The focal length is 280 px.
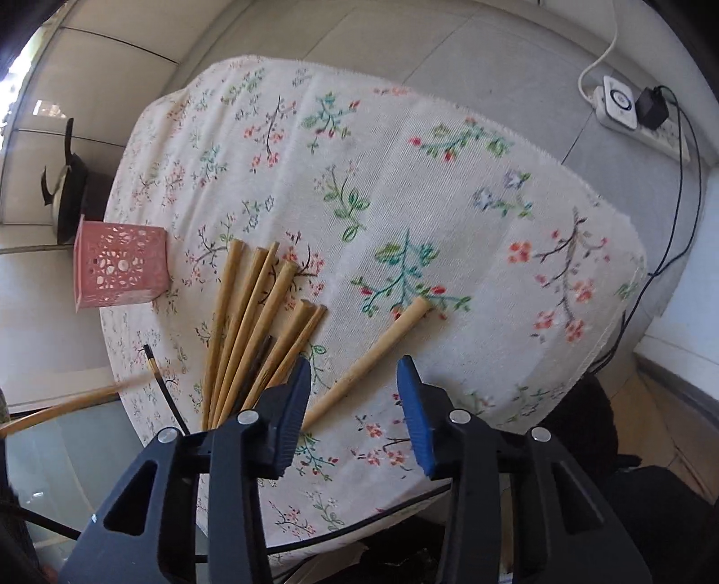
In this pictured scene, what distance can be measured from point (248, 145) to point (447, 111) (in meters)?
0.14

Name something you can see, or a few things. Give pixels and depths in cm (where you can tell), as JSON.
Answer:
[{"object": "power strip", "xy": [664, 140]}, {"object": "dark chopstick", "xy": [163, 387], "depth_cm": 25.7}, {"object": "pink holder", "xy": [119, 270], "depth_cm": 18.2}, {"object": "held chopstick", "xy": [68, 404]}, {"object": "single loose chopstick", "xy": [378, 355], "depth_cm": 13.5}, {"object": "floral cloth", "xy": [405, 180], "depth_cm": 12.7}]

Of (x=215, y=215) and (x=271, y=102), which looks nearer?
(x=271, y=102)

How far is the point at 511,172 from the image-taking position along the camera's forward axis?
4.06 inches

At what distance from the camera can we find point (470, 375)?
11.7 cm

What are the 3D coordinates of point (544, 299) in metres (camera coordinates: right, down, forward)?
(0.083, 0.001, 0.100)

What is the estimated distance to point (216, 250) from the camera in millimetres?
194

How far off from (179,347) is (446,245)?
0.25 metres

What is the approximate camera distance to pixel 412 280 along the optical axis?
0.13 meters

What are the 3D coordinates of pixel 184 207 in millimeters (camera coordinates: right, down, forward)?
(-160, -84, 216)

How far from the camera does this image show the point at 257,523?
0.04 meters

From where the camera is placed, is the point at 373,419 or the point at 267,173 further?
the point at 267,173

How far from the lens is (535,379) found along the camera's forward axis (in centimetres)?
10.2

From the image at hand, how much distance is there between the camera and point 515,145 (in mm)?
102

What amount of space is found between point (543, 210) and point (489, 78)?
1.336 ft

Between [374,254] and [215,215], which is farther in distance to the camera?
[215,215]

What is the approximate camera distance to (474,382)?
116 mm

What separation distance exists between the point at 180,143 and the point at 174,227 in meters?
0.10
